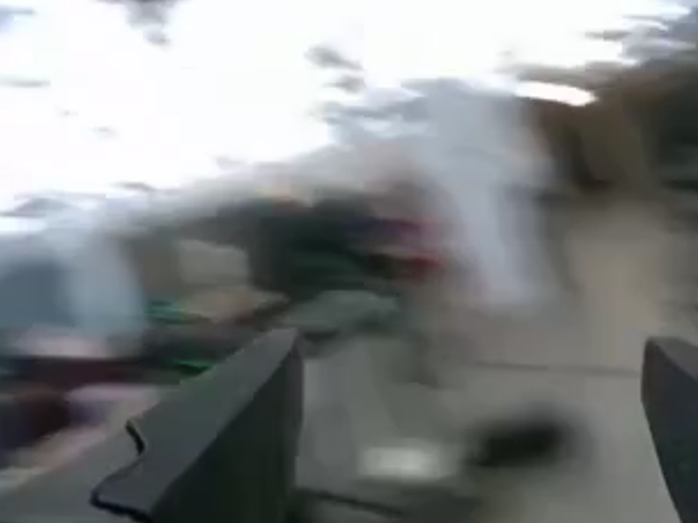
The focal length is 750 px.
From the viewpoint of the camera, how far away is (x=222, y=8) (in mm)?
3610

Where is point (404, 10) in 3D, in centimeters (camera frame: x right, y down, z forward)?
(27.4, -122.4, 358.2)

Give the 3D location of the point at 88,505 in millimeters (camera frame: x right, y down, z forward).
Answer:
(-21, 19, 62)

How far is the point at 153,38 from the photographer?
3.619 meters

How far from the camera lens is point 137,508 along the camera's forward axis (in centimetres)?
6.1

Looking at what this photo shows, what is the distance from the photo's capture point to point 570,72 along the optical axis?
3.570 metres

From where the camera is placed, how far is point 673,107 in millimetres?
3529

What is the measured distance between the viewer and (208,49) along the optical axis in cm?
364.5

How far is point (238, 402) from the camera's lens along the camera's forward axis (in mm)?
82

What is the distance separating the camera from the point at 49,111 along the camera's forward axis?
3.637m

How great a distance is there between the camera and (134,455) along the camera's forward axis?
7.1 cm
